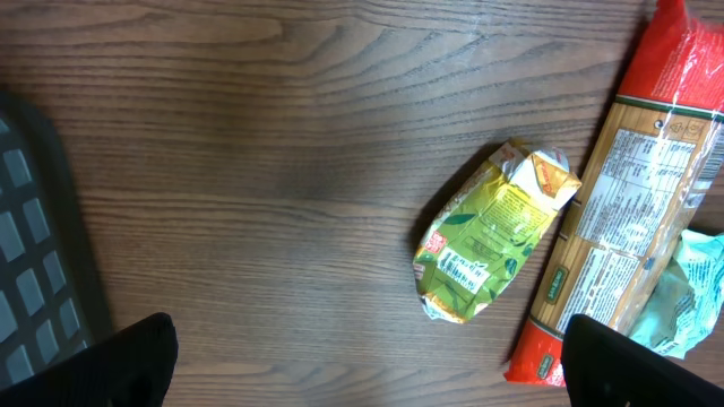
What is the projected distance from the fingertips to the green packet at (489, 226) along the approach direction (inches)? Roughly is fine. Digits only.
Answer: 6
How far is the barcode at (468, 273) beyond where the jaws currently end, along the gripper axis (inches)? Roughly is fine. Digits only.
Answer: 6
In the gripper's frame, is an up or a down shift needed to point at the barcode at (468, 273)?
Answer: down
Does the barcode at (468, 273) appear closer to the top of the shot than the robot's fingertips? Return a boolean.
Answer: True
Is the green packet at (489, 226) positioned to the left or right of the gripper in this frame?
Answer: right
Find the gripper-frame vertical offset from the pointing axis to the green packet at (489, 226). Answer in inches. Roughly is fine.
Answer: 2 down
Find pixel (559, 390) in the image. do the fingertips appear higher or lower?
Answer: Higher
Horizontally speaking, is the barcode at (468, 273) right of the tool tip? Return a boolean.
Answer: True
